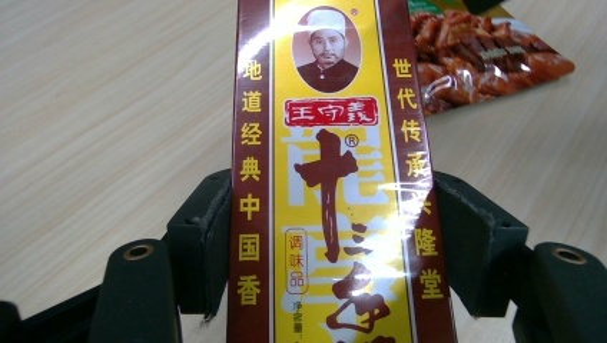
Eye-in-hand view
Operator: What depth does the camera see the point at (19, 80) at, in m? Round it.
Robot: around 0.25 meters
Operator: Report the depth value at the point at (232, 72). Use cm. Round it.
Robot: around 25 centimeters
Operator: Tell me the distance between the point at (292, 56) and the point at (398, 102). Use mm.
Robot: around 32 millimeters
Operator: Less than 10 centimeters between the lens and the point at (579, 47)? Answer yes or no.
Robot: no
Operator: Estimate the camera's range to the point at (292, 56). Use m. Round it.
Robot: around 0.09 meters
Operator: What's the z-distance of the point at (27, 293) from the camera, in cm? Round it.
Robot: around 17 centimeters
